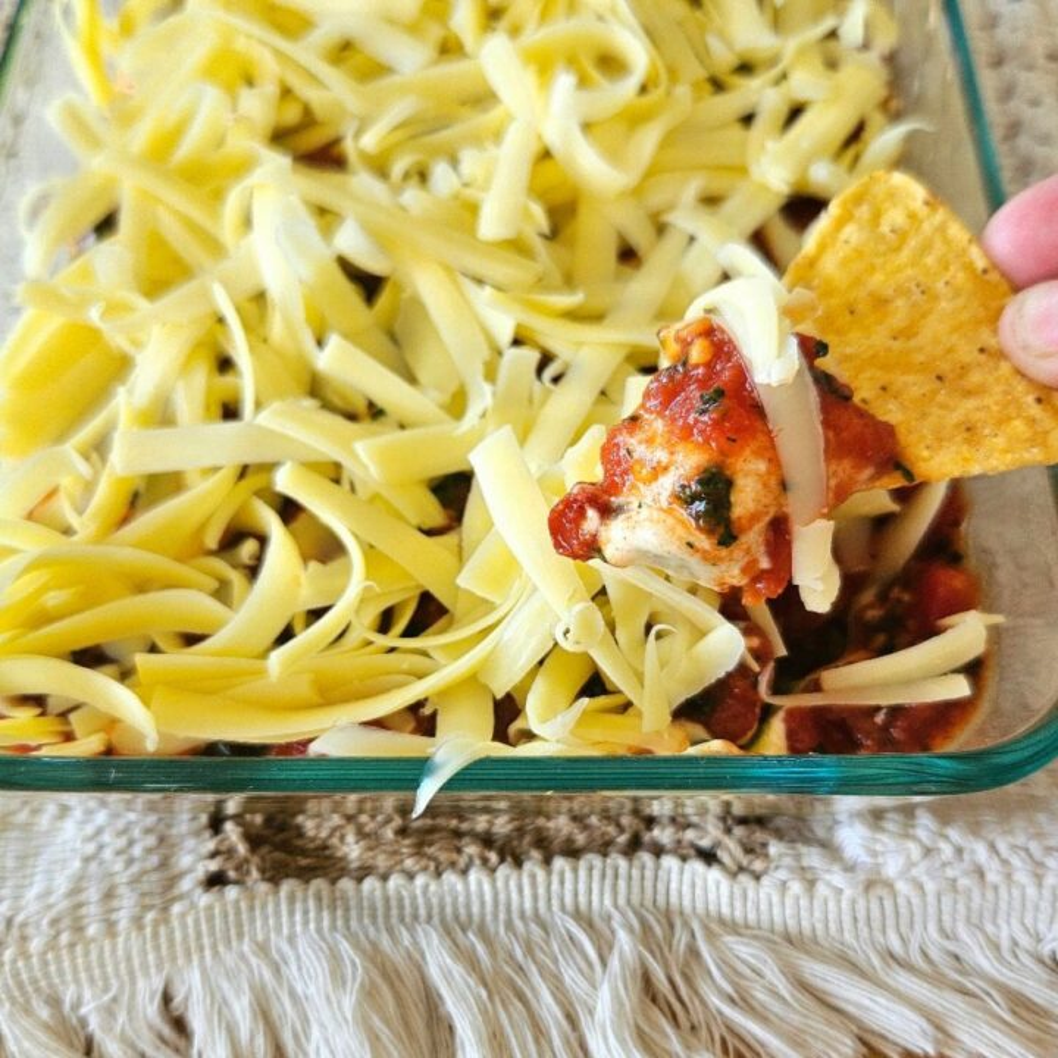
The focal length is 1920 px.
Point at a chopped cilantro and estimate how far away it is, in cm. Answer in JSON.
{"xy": [710, 503], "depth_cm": 26.2}
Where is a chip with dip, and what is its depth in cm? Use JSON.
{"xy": [811, 401], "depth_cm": 27.2}
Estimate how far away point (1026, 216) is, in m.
0.290
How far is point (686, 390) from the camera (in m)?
0.273
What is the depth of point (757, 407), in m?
0.267
